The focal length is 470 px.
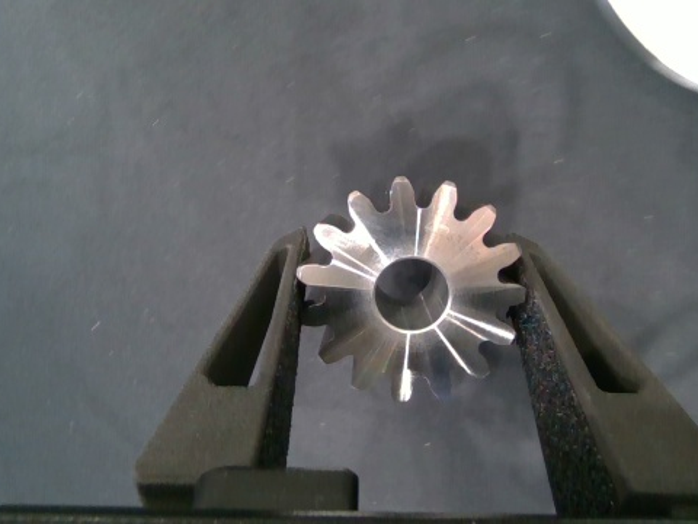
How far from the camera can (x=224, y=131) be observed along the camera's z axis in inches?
6.41

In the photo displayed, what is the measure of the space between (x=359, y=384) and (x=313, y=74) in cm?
10.3

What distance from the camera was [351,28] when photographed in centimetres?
15.1

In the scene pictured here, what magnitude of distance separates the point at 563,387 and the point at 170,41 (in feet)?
0.51

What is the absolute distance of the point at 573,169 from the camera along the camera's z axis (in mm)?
154

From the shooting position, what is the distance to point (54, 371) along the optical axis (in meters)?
0.19

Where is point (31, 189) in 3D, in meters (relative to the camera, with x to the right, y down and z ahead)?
(-0.116, -0.026, 0.175)

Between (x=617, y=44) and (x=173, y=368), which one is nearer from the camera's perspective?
(x=617, y=44)

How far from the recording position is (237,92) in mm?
159

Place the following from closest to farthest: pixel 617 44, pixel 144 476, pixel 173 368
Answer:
pixel 144 476 → pixel 617 44 → pixel 173 368

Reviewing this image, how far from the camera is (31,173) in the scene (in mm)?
173

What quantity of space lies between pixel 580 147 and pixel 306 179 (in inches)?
3.64

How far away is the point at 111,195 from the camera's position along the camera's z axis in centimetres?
17.2

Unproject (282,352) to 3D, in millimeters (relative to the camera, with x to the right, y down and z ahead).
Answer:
(-12, 16, 86)

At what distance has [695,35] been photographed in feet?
0.45

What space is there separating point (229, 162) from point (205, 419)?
11.2 cm

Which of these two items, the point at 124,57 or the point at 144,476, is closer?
the point at 144,476

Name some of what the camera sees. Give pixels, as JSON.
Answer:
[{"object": "larger gear", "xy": [407, 297]}]
